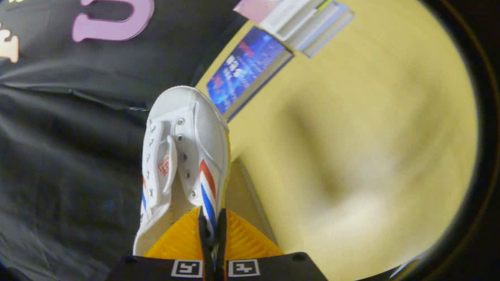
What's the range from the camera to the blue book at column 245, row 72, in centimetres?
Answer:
40.5 centimetres, roughly.
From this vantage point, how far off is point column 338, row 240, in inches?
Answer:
The camera is 9.0 inches from point column 338, row 240.
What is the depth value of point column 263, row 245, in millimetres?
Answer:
Looks like 87 millimetres.
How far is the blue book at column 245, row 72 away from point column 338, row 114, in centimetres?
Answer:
That's roughly 24.1 centimetres.
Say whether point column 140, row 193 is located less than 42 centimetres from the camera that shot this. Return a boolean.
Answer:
false
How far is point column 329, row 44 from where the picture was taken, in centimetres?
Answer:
The camera is 28.4 centimetres from point column 329, row 44.
